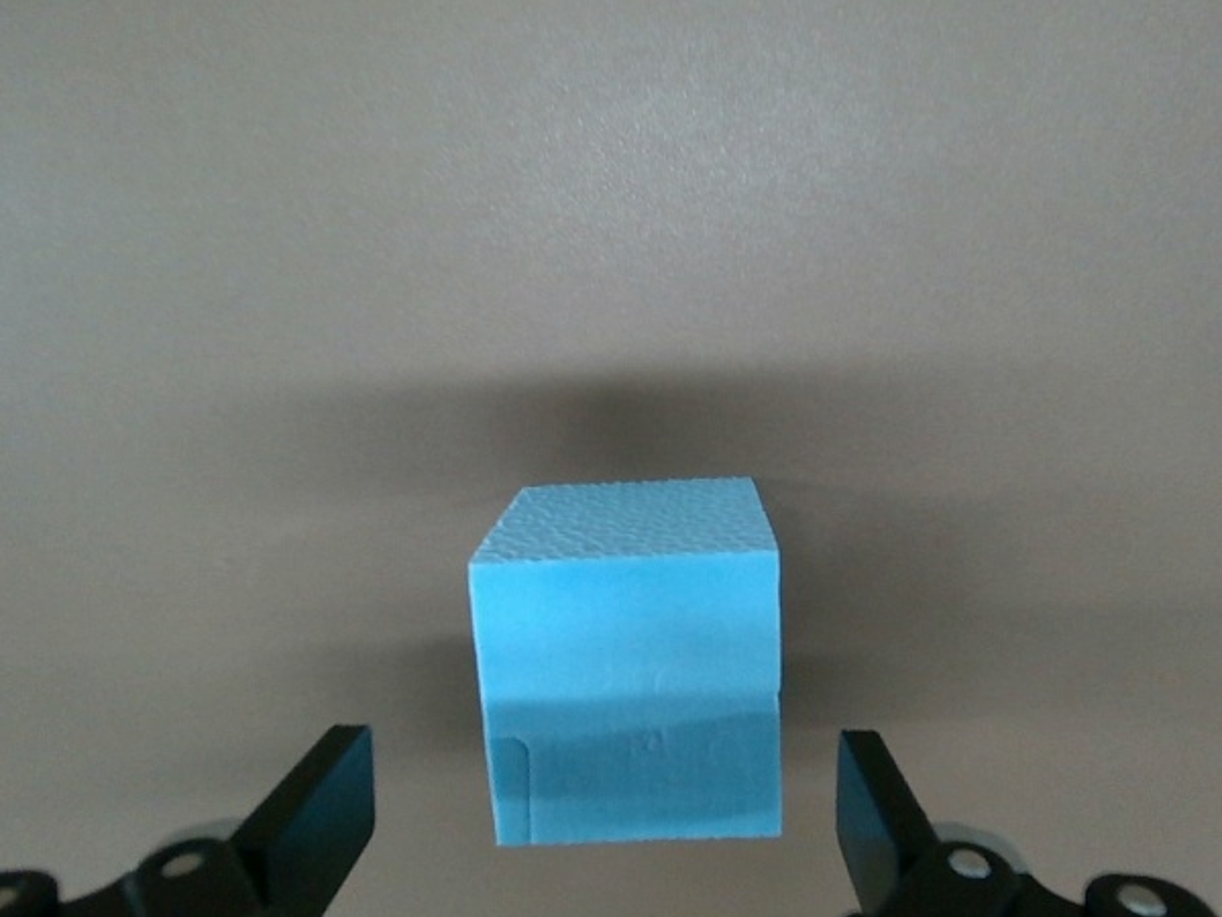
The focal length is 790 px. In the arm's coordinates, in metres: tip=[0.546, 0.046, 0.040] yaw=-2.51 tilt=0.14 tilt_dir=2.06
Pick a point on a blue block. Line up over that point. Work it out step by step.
Blue block: pixel (628, 663)
Spot straight below the gripper: (608, 745)
Gap right in the picture ≈ 0.005 m
Gap up in the picture ≈ 0.026 m
Picture right, in the arm's axes = (cos(yaw), sin(yaw)) = (cos(-2.51), sin(-2.51)) = (-0.807, -0.590)
Picture up, in the arm's axes = (-sin(yaw), cos(yaw)) = (0.590, -0.807)
Move = gap right · picture right + gap up · picture up = 0.005 · (-0.807, -0.590) + 0.026 · (0.590, -0.807) = (0.011, -0.024) m
Target = tip + move = (0.546, 0.046) + (0.011, -0.024) = (0.557, 0.022) m
Distance to move = √(0.011² + (-0.024)²) = 0.026 m
Lined up already (within 0.02 m)? 0.026 ≥ 0.02, so no
